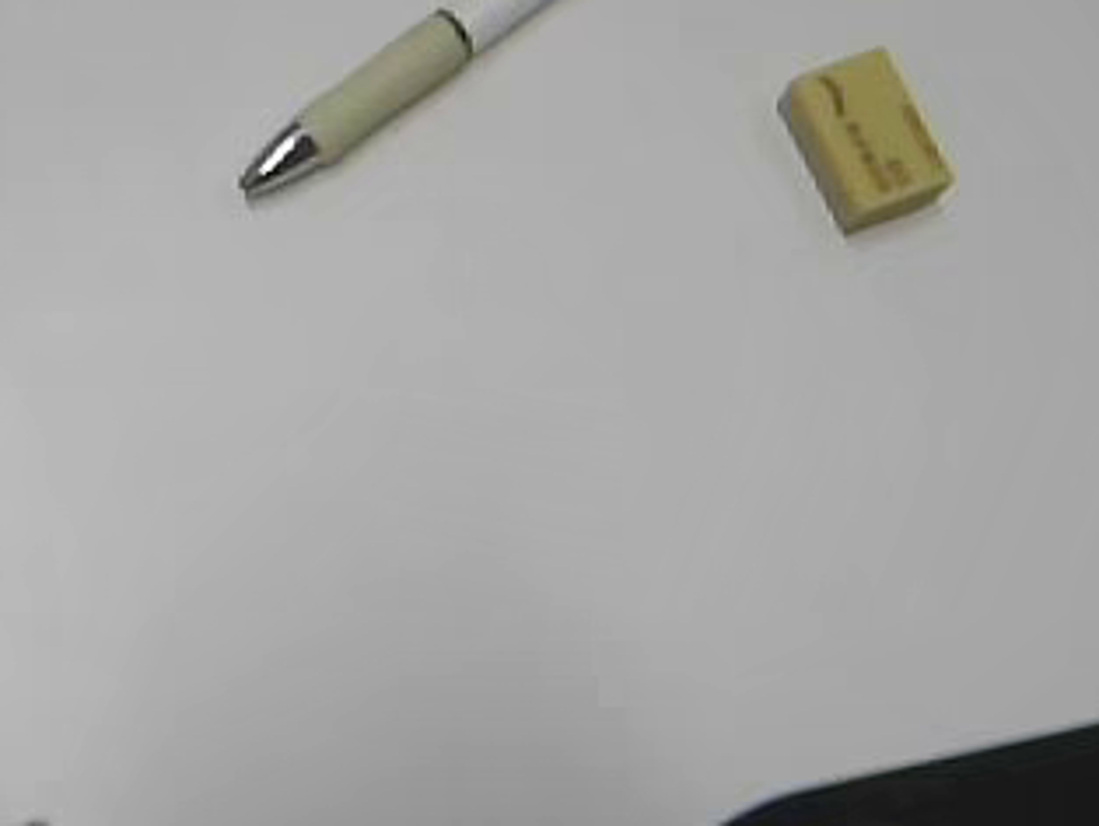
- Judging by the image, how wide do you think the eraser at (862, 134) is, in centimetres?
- About 2.3 centimetres.
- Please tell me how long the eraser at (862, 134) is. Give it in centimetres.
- About 3.4 centimetres.
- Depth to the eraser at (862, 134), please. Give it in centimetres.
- About 34.2 centimetres.
